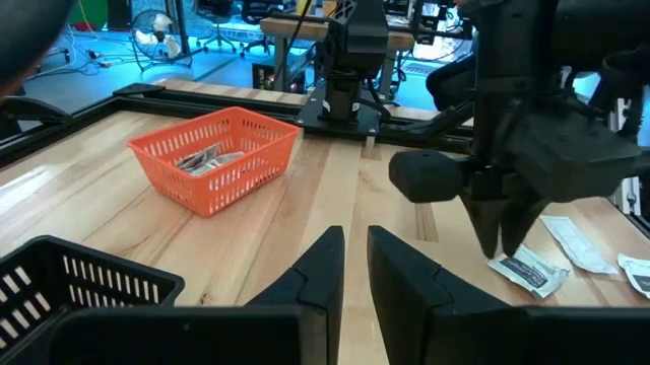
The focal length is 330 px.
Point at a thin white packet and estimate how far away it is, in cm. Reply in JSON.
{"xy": [581, 251], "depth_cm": 33.3}
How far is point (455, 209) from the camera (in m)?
0.383
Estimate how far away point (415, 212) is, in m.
0.374
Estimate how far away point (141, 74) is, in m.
3.481
